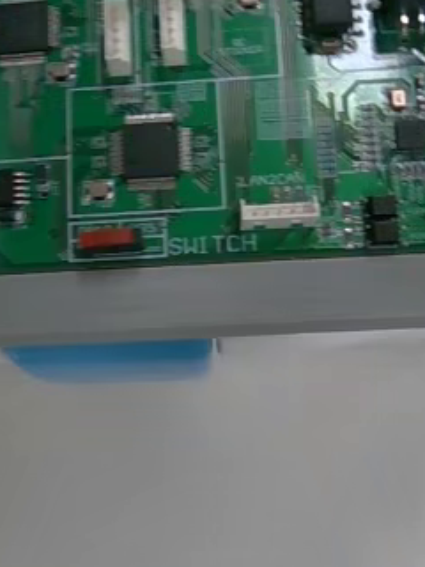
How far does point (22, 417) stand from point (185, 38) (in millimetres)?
169

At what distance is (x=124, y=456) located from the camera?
24.8 centimetres

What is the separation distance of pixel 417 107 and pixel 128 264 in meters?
0.06

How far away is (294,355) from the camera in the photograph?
258 mm

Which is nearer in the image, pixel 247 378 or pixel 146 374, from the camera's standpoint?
pixel 146 374

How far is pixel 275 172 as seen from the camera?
4.74 inches

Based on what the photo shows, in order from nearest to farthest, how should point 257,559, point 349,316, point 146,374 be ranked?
point 349,316
point 146,374
point 257,559

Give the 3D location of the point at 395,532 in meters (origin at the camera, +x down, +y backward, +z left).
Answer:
(0.087, -0.243, -0.064)

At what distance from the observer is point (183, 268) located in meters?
0.12

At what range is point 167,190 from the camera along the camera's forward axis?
12.0cm

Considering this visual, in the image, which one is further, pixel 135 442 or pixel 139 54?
pixel 135 442

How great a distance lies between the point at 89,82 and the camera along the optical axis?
4.88 inches

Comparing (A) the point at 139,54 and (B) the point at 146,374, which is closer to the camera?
(A) the point at 139,54

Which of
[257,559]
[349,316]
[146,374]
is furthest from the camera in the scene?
[257,559]

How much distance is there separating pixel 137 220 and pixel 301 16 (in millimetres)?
46

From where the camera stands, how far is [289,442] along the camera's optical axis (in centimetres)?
25.0

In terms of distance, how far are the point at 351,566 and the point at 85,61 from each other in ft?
0.63

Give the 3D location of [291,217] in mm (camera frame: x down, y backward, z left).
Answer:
(-11, -118, -13)

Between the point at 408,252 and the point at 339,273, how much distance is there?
0.039 feet

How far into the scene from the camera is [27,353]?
145 millimetres

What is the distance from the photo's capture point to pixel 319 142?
0.399 ft

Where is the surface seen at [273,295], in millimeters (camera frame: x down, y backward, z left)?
(2, -116, -10)

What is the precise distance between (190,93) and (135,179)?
0.02 m
